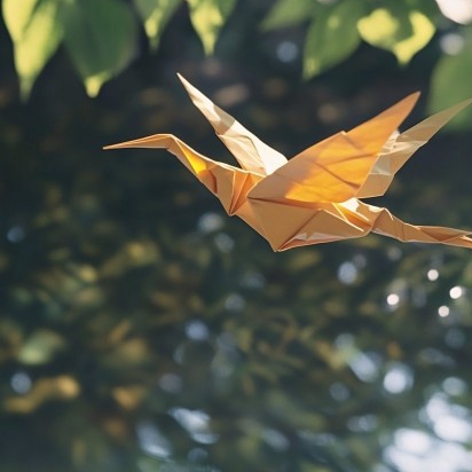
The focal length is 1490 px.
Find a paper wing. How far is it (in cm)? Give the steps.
Position in the image: (335, 162)
Endpoints: (252, 198), (418, 95)
Apparent size = √((418 − 252)² + (198 − 95)²) = 195 px
Physical size ≈ 8.3 cm
Distance = focal length × physical size ÷ apparent size = 1490 × 8.3 ÷ 195 = 63.4 cm
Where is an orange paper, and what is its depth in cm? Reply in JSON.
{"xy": [314, 179], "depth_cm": 63.9}
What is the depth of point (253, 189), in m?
0.636
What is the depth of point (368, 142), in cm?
62.8
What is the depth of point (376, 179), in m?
0.675
